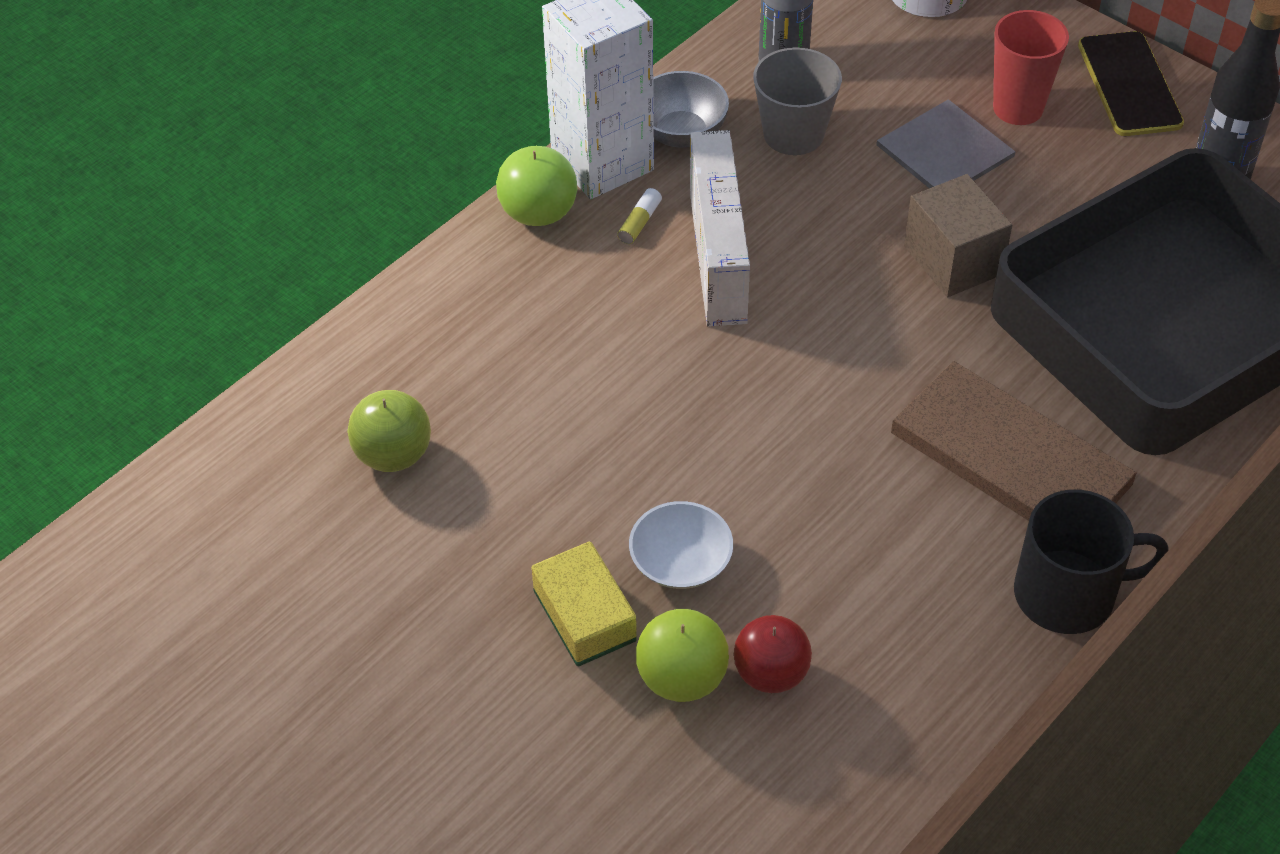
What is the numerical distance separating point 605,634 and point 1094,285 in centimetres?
62.4

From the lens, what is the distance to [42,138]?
11.234 feet

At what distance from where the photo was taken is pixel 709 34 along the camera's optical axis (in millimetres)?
2159

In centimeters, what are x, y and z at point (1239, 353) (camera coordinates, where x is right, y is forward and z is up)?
(56.2, 186.5, 6.9)

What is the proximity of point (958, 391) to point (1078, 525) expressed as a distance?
18.9cm

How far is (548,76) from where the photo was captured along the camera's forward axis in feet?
6.410

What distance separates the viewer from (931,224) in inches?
74.31

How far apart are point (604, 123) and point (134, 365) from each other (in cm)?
140.3

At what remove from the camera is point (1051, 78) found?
6.620ft

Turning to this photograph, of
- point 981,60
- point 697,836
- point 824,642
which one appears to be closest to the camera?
point 697,836

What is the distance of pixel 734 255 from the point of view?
184.1 cm

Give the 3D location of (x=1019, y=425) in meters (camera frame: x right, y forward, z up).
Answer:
(0.342, 1.793, 0.001)

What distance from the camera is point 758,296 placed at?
192.1cm

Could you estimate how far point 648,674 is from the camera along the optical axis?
1607mm

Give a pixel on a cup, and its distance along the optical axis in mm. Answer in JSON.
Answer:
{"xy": [1026, 64], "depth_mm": 1989}

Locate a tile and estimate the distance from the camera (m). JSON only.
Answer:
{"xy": [945, 146], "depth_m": 2.037}

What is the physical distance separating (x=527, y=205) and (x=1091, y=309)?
552mm

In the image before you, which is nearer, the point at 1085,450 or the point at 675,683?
the point at 675,683

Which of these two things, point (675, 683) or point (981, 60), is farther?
point (981, 60)
